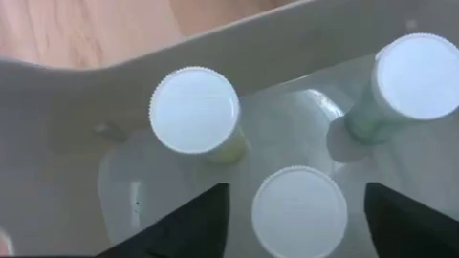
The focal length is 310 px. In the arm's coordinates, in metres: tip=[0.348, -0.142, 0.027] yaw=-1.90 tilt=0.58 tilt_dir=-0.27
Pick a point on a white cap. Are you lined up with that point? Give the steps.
White cap: pixel (194, 109)
Going straight down, the gripper lands at: (299, 194)
Gap right in the image ≈ -0.033 m
Gap up in the image ≈ 0.025 m
Image right, in the arm's axes = (cos(yaw), sin(yaw)) = (cos(-1.90), sin(-1.90)) = (-0.323, -0.946)
Image up, in the arm's axes = (-sin(yaw), cos(yaw)) = (0.946, -0.323)
Move = gap right * image right + gap up * image up = -0.033 * (-0.323, -0.946) + 0.025 * (0.946, -0.323) = (0.034, 0.023) m
Target = tip + move = (0.348, -0.142) + (0.034, 0.023) = (0.382, -0.119) m
Distance to move = sqrt(0.034^2 + 0.023^2) = 0.041 m
Lined up (within 0.02 m)? 0.041 >= 0.02, so no
